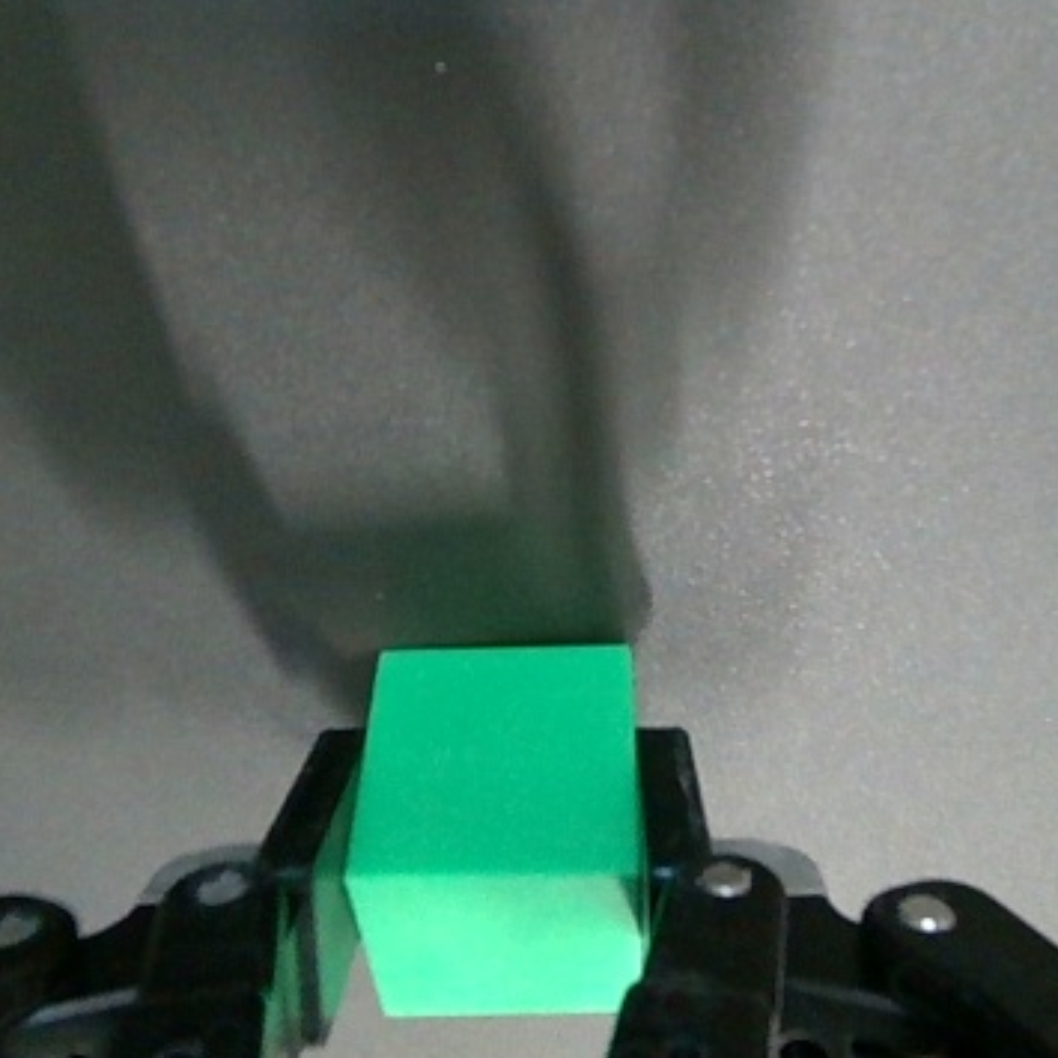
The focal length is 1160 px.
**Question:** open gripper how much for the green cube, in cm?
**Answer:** 3.4 cm.

